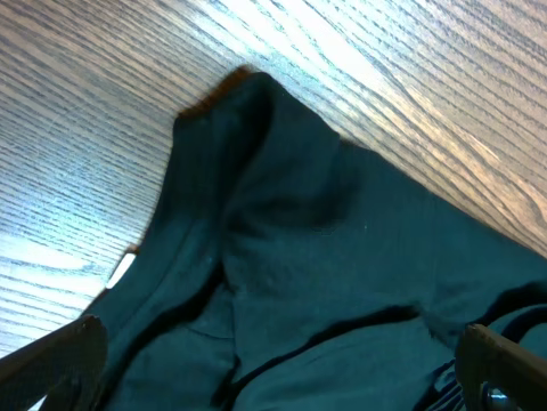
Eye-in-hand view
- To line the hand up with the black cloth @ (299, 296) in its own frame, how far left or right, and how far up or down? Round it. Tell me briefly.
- You'd move 0.01 m to the right and 0.08 m down.
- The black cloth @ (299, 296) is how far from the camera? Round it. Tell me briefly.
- Roughly 0.23 m from the viewpoint.
